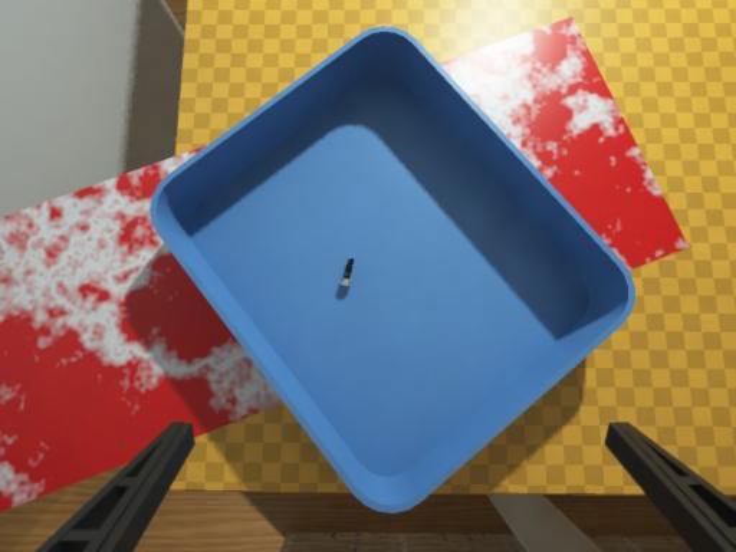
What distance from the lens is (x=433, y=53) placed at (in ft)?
1.197

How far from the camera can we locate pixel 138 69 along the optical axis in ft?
2.738

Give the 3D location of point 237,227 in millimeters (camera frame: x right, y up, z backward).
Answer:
(-113, 42, -339)

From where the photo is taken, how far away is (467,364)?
0.320 metres

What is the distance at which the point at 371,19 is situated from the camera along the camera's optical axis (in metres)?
0.371

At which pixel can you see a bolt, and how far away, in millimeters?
(348, 272), 325 millimeters

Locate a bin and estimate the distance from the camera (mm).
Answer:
(426, 275), 331 mm

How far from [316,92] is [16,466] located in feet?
1.276

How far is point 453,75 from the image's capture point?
0.361 meters

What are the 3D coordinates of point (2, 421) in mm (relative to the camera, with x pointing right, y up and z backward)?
(-299, -119, -320)

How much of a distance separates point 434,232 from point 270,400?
0.643 feet

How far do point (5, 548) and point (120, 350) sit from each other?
3.302 feet

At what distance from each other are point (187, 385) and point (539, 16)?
46.0 centimetres

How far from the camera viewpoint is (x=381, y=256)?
33.4 centimetres

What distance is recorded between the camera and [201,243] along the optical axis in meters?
0.337

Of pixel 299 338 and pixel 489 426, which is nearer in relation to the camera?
pixel 489 426

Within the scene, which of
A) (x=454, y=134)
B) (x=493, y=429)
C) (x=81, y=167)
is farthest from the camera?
(x=81, y=167)

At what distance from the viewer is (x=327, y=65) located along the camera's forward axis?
0.304 m

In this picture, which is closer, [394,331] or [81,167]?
[394,331]
